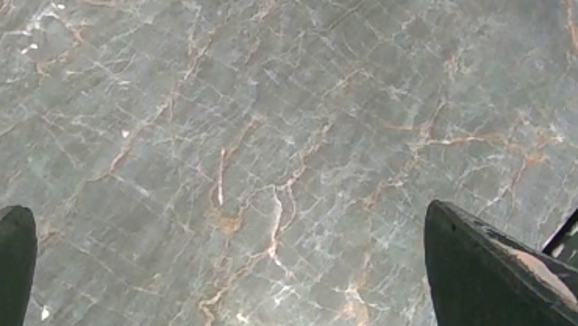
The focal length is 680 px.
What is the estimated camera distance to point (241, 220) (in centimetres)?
37.5

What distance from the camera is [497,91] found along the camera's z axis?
1.509 ft

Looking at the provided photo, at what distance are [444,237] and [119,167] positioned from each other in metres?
0.260

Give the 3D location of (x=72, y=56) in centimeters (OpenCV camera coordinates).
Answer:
(-12.6, -6.2, 38.0)

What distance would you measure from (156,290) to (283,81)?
0.488 feet

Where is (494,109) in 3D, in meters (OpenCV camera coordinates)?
(0.133, -0.035, 0.453)

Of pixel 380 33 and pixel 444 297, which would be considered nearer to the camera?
pixel 444 297

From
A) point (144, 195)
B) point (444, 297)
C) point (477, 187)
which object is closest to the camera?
point (444, 297)

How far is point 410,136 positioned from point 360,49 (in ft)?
0.215

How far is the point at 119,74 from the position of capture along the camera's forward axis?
38.5 cm

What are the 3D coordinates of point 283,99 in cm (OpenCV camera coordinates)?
(-0.4, -3.9, 41.0)

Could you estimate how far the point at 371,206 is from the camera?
1.316 feet

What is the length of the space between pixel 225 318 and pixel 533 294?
272 mm

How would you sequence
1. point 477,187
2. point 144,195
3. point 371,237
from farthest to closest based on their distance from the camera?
point 477,187 → point 371,237 → point 144,195

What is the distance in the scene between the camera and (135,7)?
0.403m

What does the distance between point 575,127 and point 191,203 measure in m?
0.268

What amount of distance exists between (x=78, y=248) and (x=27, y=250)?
213 millimetres

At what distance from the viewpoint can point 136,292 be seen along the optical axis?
13.58 inches

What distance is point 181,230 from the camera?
0.363 m

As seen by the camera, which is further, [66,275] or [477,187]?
[477,187]

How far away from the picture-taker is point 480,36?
473 millimetres

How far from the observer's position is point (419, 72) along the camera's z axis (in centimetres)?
44.7

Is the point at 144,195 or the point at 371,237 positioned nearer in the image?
the point at 144,195
